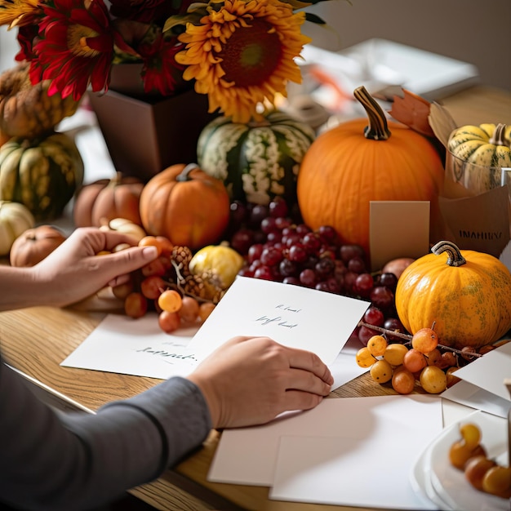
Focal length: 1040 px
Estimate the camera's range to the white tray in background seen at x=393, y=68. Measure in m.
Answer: It's about 2.14 metres away.
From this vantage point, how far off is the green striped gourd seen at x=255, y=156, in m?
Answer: Somewhere near 1.48 metres.
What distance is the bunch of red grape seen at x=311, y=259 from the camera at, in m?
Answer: Roughly 1.34 metres.
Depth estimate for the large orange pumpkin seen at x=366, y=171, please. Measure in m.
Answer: Maybe 1.38 metres.
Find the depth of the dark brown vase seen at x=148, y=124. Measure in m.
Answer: About 1.52 metres from the camera.
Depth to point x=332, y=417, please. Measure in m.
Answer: I'd say 1.16 metres.
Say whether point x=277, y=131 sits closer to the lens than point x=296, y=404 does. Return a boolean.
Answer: false
